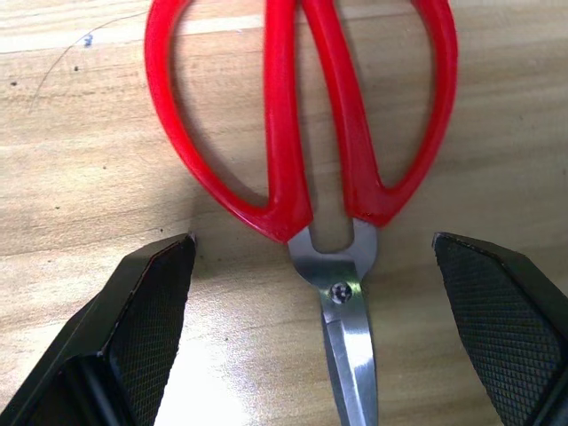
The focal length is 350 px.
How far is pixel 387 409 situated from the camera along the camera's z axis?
10.7cm

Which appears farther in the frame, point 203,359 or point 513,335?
point 203,359

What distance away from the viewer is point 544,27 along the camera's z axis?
0.117 meters

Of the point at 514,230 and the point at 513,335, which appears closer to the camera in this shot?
the point at 513,335

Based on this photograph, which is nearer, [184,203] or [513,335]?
[513,335]

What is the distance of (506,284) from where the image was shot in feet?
0.231

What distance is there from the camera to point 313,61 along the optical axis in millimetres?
110

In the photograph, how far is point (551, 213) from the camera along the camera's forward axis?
0.114 metres

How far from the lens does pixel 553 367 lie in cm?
5.9

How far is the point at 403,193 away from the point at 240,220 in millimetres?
51

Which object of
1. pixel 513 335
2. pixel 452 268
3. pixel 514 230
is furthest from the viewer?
pixel 514 230

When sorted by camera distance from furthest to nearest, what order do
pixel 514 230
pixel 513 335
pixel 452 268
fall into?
pixel 514 230, pixel 452 268, pixel 513 335

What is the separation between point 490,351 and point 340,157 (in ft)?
0.212

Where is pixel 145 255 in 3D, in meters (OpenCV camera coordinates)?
(-0.030, 0.009, 0.077)

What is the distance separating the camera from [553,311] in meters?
0.062

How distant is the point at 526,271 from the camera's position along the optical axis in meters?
0.071

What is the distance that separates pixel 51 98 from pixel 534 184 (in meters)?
0.158

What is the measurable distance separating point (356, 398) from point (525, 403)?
0.049 m

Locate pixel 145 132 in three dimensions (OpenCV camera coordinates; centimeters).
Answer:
(-4.2, -2.6, 10.7)

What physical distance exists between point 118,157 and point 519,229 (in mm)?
131

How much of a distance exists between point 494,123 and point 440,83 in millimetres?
23

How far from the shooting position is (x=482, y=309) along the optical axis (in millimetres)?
78

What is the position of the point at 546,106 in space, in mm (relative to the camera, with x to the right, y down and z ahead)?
(90, -38, 116)
